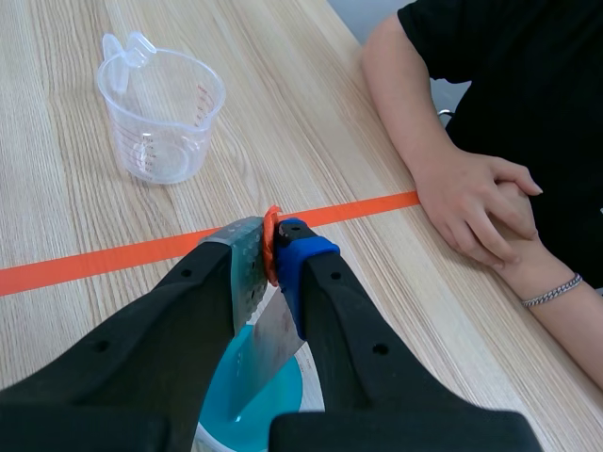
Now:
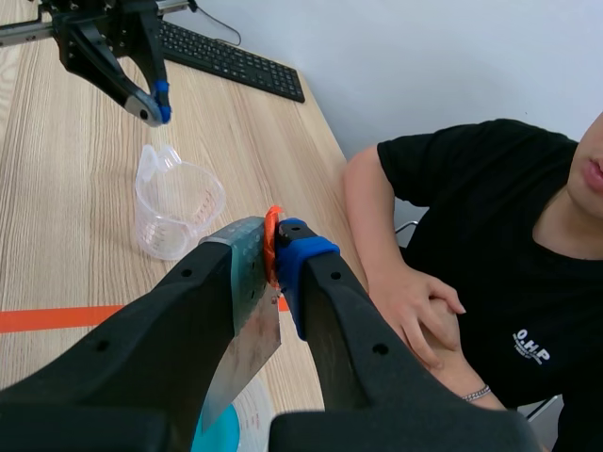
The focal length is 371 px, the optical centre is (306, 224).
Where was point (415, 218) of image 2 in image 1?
[446, 107]
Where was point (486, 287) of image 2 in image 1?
[559, 161]
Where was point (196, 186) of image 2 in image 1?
[183, 83]
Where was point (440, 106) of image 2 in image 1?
out of view
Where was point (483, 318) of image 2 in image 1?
[558, 199]
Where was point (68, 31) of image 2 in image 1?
out of view
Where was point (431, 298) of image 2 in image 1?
[497, 181]
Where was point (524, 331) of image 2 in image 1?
out of view
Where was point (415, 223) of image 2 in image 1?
[447, 112]
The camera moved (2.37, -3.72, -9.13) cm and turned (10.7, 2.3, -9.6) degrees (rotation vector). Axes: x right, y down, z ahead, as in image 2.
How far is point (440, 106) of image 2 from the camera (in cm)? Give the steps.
Match in image 1: out of view, so can't triangulate
Estimated depth ≈ 86.7 cm
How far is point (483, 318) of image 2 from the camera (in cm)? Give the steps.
Match in image 1: (558, 199)
Lens distortion: small
With the camera's turn undone = (558, 199) rotated by (-10.7, -2.3, 9.6) degrees = (535, 309)
Disparity in x = 535 − 483 = 52 px
Pixels from centre = 535 − 306 = 229 px
Depth = (focal length × move right − pixels from centre × move ahead) / disparity = (371 × 2.37 − 229 × (-9.13)) / 52 = (879.27 − (-2090.77)) / 52 = 2970.04 / 52 = 57.1 cm
